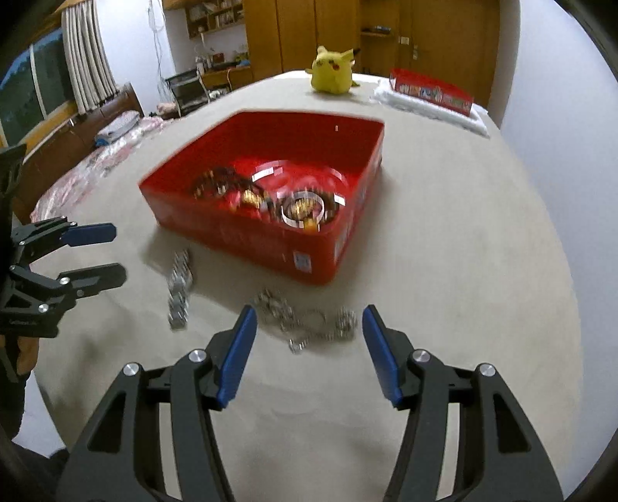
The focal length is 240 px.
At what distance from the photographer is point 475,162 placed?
13.68 inches

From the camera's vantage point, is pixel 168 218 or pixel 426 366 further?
pixel 168 218

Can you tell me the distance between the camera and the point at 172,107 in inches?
76.31

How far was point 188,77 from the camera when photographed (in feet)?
5.171

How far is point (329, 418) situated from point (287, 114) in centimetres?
38.1

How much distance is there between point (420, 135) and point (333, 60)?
35.2 centimetres

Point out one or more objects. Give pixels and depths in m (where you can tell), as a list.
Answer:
- red tray [267,247]: 0.192 m
- gold pendant [305,206]: 0.257 m
- yellow plush toy [333,69]: 0.515 m
- white cloth [429,110]: 0.484 m
- silver chain [305,318]
- silver watch [180,284]: 0.204 m

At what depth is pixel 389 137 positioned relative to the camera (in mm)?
388

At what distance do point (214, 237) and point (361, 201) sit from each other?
0.151 metres

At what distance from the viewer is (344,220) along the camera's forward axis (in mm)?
182

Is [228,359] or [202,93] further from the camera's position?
[202,93]

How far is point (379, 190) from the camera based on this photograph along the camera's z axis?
28.5cm

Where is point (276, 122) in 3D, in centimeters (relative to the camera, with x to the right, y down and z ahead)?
(-5.4, -20.9, 33.6)

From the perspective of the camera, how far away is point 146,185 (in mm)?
237

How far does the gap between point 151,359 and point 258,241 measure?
147 mm

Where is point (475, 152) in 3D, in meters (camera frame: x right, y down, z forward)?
(0.348, -0.213, 0.378)

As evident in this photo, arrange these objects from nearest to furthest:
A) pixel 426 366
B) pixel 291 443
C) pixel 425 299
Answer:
pixel 426 366 → pixel 291 443 → pixel 425 299

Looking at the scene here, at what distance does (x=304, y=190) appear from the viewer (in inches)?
10.81
